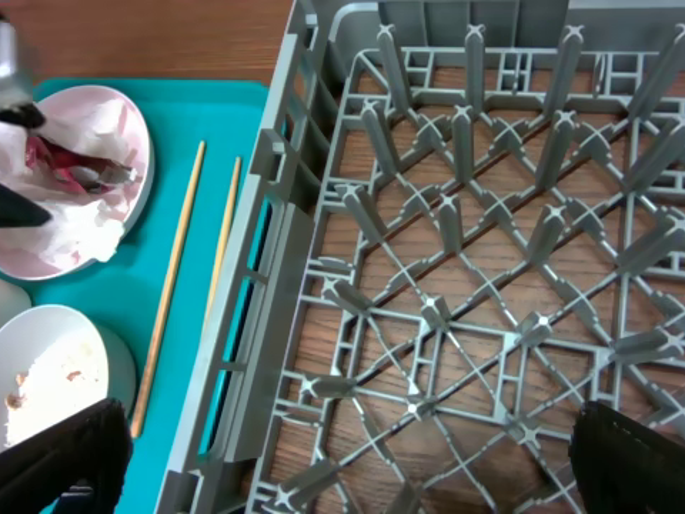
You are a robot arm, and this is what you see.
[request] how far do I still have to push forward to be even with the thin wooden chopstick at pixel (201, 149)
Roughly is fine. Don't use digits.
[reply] Thirty-three centimetres
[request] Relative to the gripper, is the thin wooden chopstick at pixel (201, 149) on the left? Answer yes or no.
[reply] Yes
